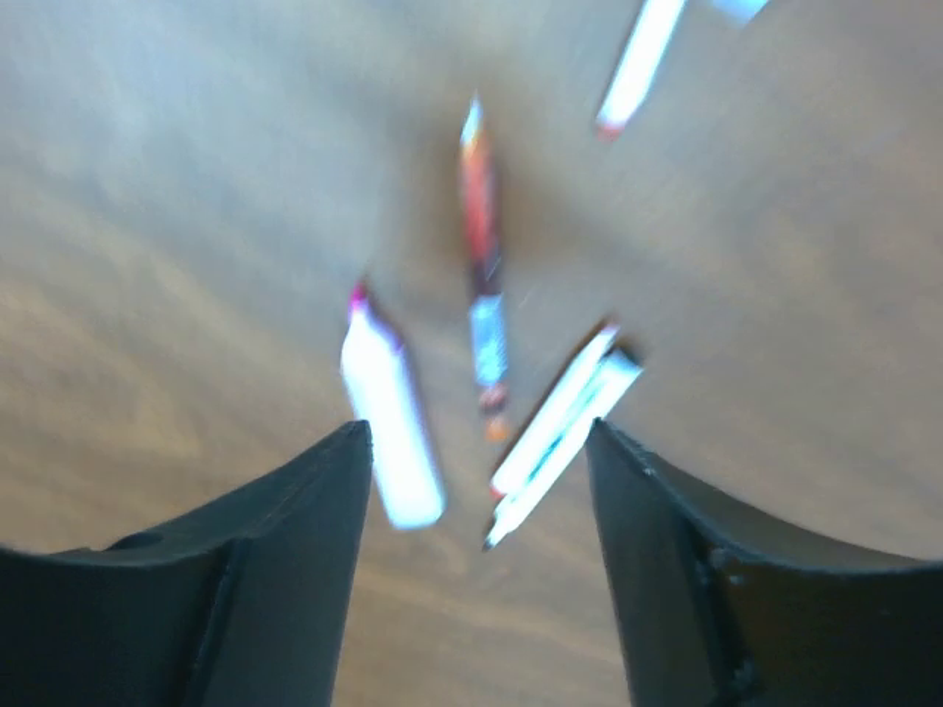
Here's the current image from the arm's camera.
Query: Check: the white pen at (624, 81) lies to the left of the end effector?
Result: nope
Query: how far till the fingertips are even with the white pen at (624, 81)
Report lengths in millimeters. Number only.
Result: 98
